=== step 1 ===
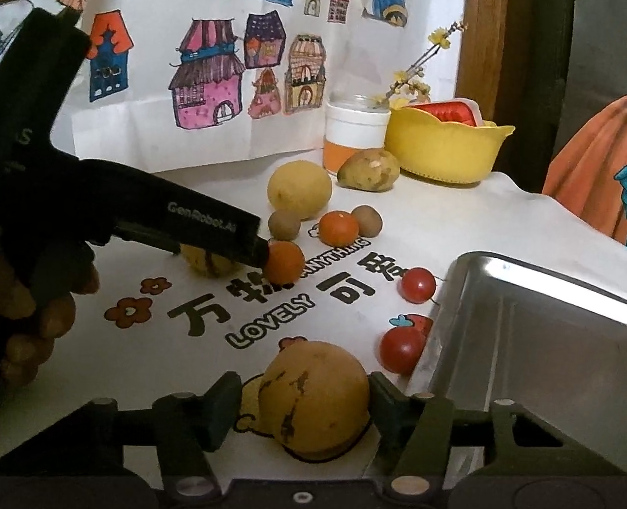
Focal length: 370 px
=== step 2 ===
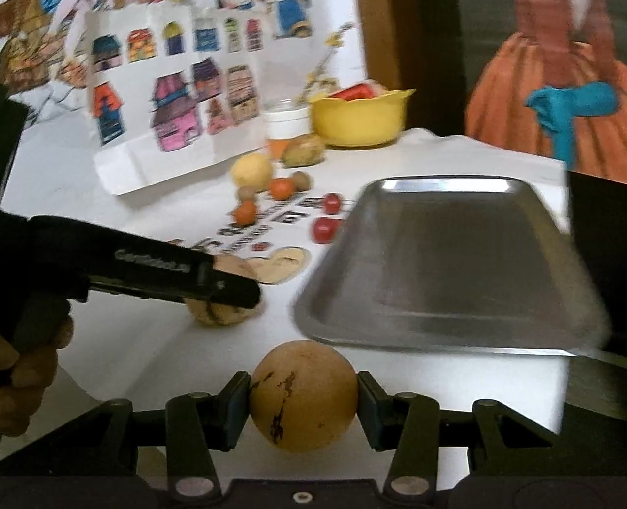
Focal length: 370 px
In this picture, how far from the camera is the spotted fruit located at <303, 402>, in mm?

110mm.

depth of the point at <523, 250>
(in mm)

Around 282mm.

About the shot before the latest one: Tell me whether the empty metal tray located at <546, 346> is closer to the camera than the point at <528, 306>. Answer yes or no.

yes

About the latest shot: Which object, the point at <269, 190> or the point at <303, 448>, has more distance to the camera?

Looks like the point at <269, 190>.

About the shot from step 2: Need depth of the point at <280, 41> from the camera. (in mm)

Somewhere near 612mm.

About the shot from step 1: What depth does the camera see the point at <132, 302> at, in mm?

215mm or so.

